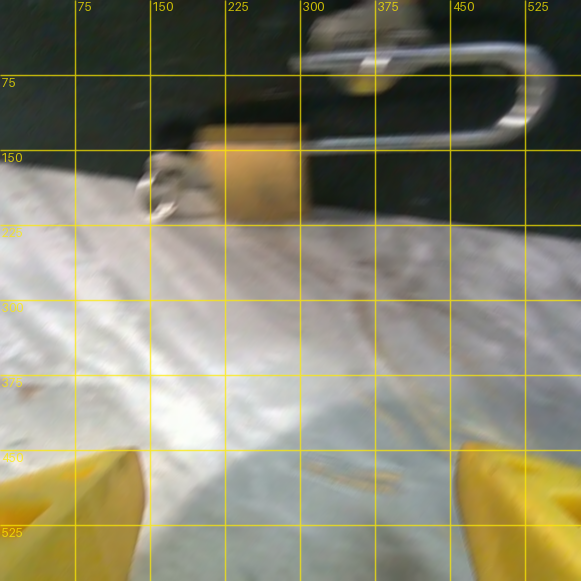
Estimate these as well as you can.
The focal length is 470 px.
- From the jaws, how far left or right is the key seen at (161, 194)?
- 40mm left, approximately.
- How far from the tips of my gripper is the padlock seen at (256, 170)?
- The fingertips are 72mm from the padlock seen at (256, 170).
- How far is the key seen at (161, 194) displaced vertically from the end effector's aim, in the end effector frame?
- 39mm up.
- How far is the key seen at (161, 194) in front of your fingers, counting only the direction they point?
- I'd say 64mm.
